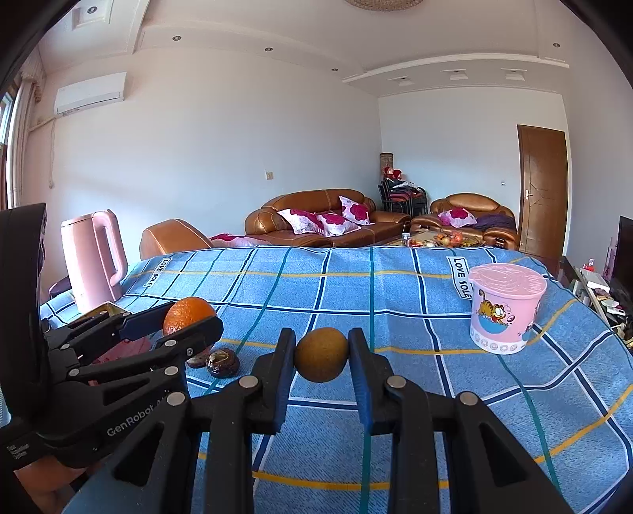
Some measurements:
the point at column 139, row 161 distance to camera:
166.8 cm
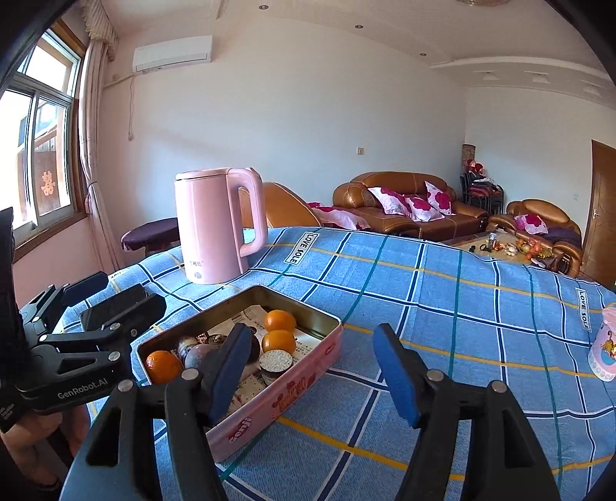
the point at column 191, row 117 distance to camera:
170.1 cm
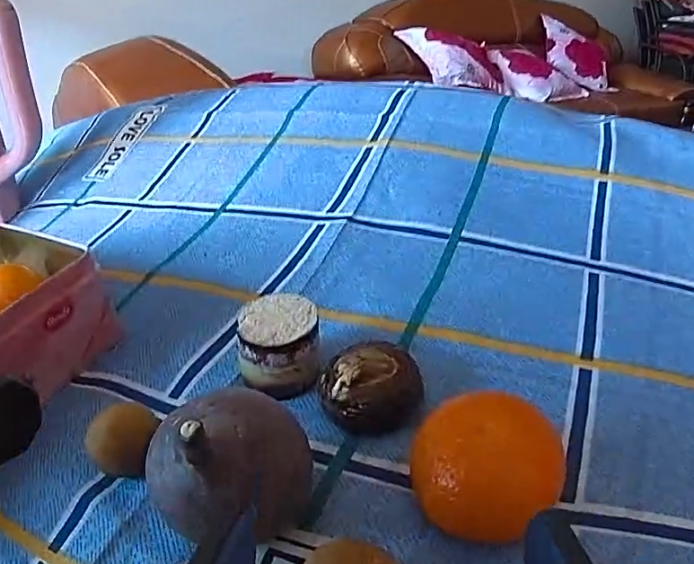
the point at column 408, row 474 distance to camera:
17.4 cm
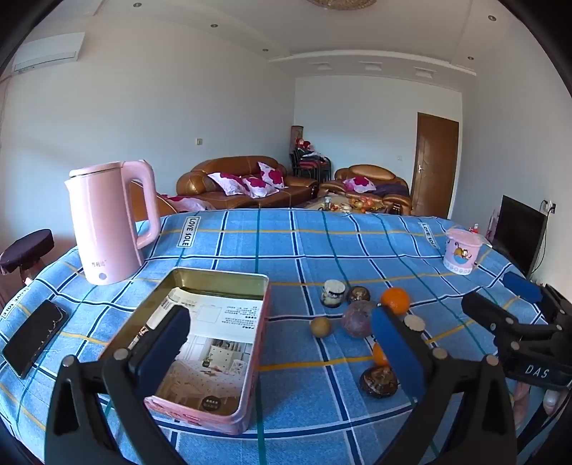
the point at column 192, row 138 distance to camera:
237.3 cm
